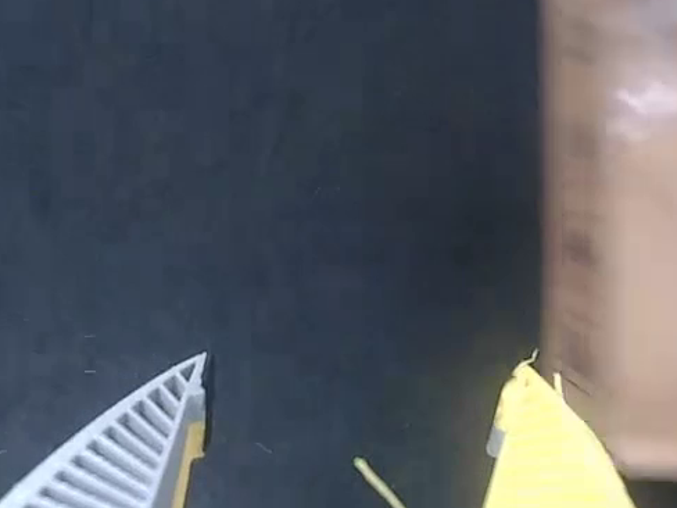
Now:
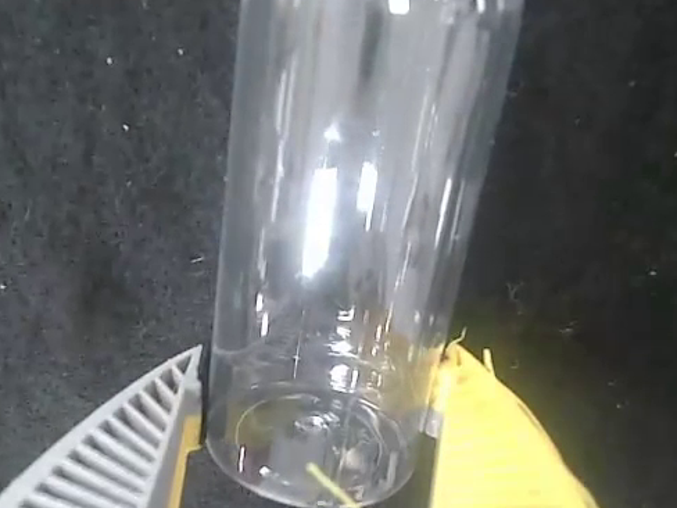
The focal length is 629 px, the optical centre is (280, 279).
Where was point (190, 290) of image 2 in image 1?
hidden
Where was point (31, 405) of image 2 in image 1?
out of view
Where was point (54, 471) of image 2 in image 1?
on the gripper
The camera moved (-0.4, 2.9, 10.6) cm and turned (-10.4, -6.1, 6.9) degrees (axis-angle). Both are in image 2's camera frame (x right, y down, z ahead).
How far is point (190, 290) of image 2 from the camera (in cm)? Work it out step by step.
In image 1: hidden, so can't triangulate
Depth ~ 14.3 cm
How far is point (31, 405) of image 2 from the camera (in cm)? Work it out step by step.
In image 1: out of view, so can't triangulate
Depth ~ 15.7 cm
